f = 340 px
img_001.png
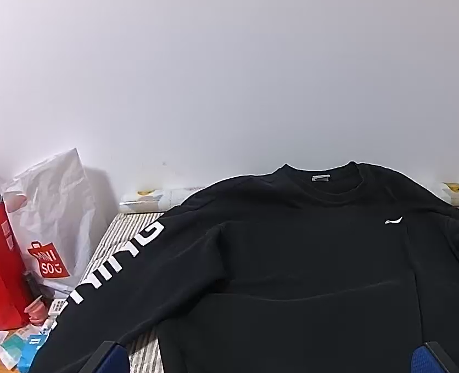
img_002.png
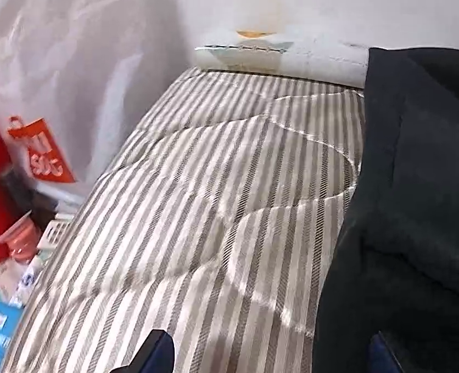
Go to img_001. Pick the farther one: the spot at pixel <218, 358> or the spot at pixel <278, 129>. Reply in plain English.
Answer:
The spot at pixel <278, 129>, it's more distant.
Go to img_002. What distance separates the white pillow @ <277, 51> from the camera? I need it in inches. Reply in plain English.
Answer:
Its depth is about 12.9 inches.
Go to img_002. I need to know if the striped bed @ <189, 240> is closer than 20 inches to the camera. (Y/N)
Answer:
Y
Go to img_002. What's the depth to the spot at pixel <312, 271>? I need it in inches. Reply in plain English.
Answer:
The camera is 6.6 inches from the spot at pixel <312, 271>.
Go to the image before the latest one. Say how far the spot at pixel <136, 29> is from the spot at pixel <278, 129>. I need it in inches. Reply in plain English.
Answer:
That's roughly 15.1 inches.
